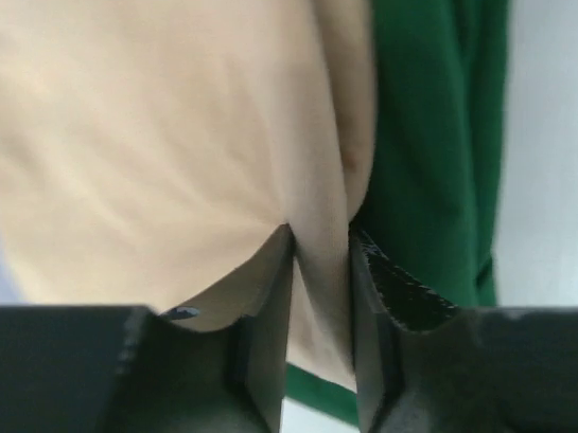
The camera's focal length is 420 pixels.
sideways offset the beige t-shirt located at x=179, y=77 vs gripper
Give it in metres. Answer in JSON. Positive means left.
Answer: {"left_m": 0.05}
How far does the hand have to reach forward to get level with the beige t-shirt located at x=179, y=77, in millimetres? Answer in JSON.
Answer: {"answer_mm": 52}
